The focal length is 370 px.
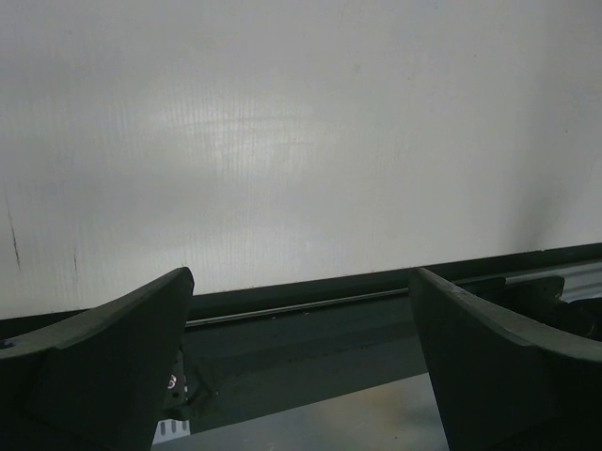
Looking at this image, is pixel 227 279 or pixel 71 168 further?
pixel 227 279

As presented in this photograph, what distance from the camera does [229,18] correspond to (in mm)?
313

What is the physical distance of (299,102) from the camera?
35.8cm

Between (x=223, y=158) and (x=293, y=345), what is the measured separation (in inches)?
8.89

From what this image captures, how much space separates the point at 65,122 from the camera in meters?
0.287

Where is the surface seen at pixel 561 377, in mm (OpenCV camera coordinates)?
(43, 24, 61)

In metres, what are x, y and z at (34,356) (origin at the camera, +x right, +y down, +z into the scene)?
(-0.046, 0.022, 0.063)

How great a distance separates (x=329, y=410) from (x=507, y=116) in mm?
445

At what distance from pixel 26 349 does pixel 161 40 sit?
11.70 inches

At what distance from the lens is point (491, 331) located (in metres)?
0.083

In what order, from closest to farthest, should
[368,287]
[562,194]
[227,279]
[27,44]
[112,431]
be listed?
[112,431]
[27,44]
[227,279]
[368,287]
[562,194]

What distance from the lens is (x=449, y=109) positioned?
16.96 inches

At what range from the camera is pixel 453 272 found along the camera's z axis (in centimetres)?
51.6

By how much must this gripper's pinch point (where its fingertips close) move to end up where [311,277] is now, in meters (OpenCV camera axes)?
(0.011, 0.035, 0.268)

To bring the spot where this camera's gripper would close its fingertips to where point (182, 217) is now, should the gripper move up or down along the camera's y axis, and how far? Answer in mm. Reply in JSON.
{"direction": "up", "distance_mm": 30}

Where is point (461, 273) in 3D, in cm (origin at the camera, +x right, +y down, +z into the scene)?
(22.3, 6.0, 51.9)

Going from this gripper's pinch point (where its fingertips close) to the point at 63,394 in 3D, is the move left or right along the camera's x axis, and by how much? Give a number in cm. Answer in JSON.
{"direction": "left", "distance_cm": 4.4}

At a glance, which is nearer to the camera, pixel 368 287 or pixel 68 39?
pixel 68 39

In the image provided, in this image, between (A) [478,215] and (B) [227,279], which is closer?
(B) [227,279]

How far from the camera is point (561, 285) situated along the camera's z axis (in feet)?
1.996

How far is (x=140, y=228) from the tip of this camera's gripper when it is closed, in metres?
0.233

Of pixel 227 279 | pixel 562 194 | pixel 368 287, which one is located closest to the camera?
pixel 227 279

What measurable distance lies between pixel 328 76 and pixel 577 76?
384 millimetres

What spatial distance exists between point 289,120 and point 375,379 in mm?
354

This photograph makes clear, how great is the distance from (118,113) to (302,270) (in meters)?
0.233

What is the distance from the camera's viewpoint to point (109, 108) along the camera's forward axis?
29.6cm

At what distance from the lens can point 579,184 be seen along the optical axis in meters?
0.571
